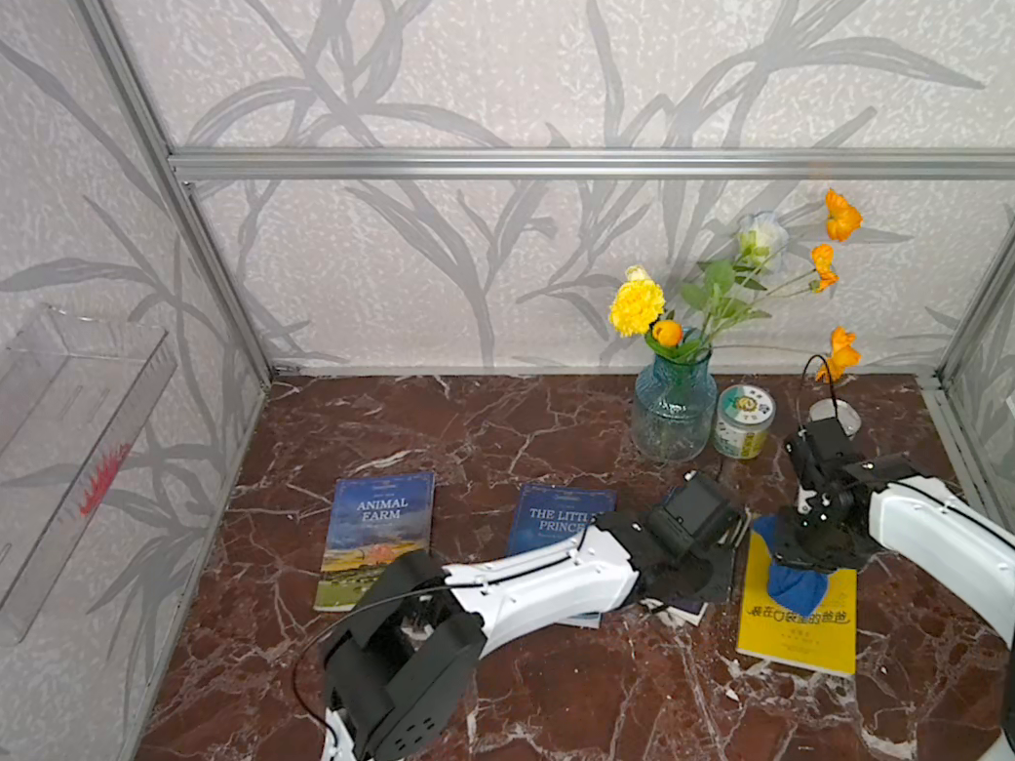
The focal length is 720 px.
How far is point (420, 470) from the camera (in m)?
1.102
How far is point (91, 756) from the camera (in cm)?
84.1
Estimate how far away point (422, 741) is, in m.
0.528
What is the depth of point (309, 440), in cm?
114.7
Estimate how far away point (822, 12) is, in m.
0.847
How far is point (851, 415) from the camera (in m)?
1.097
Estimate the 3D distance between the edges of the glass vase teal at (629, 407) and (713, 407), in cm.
12.1
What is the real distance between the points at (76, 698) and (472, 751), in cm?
45.6
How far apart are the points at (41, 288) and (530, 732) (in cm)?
73.4
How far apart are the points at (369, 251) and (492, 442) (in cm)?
34.7
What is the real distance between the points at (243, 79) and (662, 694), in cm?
92.3
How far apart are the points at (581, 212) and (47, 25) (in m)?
0.649
